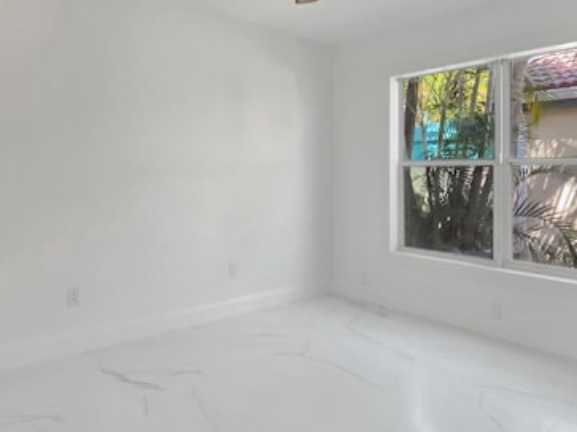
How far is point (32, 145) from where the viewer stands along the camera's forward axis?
2.89m

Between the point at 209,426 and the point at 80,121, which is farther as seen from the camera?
the point at 80,121

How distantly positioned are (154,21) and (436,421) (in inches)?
121

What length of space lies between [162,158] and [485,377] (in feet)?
8.41

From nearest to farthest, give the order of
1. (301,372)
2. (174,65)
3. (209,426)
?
1. (209,426)
2. (301,372)
3. (174,65)

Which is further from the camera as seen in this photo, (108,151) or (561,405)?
(108,151)

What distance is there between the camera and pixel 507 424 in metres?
2.30

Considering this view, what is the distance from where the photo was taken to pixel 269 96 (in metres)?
4.09

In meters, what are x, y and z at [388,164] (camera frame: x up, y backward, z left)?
(0.47, -4.14, -0.89)

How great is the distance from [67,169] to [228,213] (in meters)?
1.29

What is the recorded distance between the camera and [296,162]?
434 cm

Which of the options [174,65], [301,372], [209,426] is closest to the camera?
[209,426]

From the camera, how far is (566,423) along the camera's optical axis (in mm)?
2312

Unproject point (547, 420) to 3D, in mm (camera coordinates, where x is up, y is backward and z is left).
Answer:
(-970, -2337, -1247)

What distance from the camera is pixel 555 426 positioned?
7.49 ft

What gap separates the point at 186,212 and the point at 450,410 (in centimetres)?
224

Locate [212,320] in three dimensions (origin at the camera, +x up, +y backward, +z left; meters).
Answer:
(-0.80, -3.82, 0.60)

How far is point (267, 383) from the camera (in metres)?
2.75

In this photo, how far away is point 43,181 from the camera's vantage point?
116 inches

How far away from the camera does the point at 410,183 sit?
4.16 m

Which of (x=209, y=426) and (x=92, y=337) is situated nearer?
(x=209, y=426)

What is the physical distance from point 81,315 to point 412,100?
3091mm

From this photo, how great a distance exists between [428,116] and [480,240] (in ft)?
3.71
